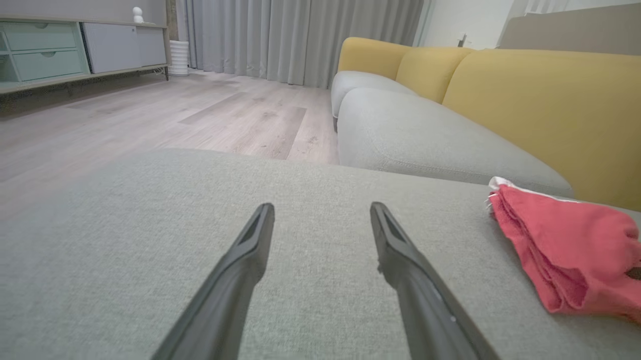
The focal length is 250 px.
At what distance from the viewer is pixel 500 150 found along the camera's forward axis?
671mm

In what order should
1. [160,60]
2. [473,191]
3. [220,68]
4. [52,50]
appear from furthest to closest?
[220,68] > [160,60] > [52,50] > [473,191]

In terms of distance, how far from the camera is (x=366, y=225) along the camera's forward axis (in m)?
0.25

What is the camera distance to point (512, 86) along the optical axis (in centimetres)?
95.0

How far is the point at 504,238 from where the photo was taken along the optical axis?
261 mm

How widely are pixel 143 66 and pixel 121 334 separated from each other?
2.70 meters

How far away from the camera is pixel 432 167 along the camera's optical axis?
0.57 m

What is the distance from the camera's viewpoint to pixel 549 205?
24.6 centimetres

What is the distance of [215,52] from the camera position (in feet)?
10.86

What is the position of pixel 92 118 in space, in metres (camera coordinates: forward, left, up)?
(1.359, 1.315, 0.421)

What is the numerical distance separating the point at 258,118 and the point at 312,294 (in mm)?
1808

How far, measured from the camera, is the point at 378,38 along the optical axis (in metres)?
3.19

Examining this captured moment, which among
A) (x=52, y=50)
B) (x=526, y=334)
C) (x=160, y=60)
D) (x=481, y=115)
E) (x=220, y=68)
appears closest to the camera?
(x=526, y=334)

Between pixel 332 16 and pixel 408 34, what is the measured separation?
3.357 ft

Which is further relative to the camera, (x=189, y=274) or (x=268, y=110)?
(x=268, y=110)

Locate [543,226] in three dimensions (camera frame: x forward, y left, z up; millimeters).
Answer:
(221, -208, -34)

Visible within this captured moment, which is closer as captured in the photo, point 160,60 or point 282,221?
point 282,221

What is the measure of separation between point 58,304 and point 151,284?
0.182 feet

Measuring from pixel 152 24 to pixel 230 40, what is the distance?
4.307 ft

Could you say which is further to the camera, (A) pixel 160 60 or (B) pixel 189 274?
(A) pixel 160 60

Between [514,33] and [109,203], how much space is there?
6.623ft

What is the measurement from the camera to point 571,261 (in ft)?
0.63

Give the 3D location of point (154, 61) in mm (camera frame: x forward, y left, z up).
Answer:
(2234, 1548, 1215)
